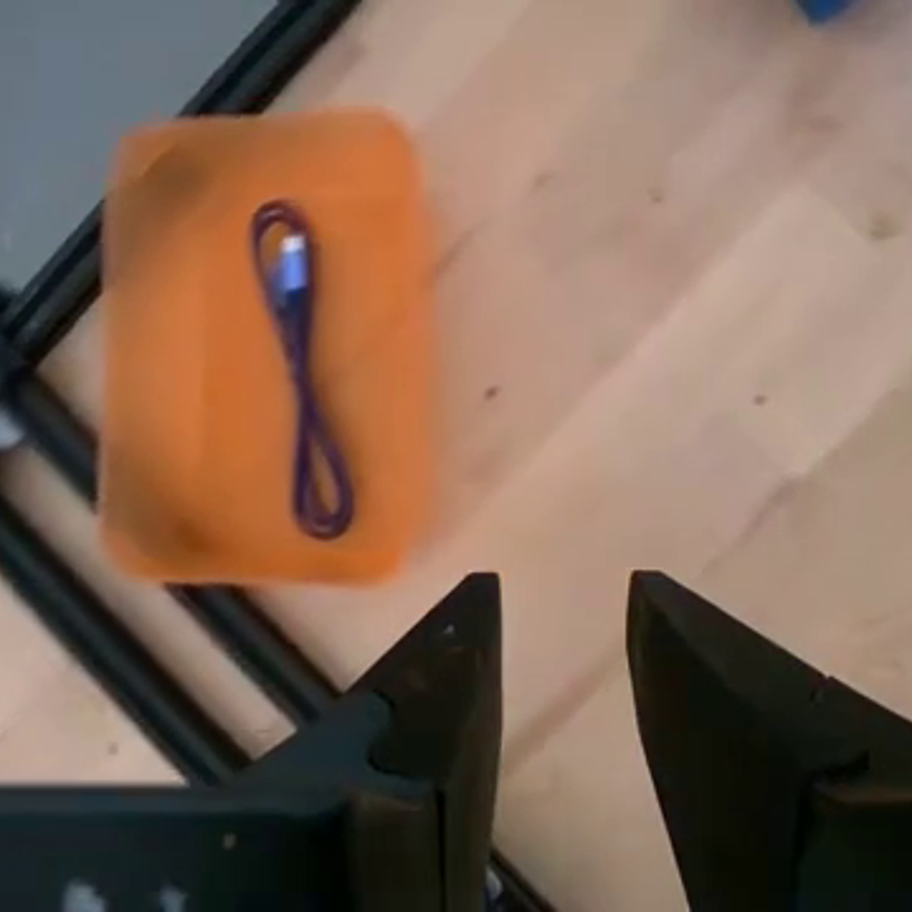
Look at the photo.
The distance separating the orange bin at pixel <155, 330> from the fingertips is 30.8 cm.
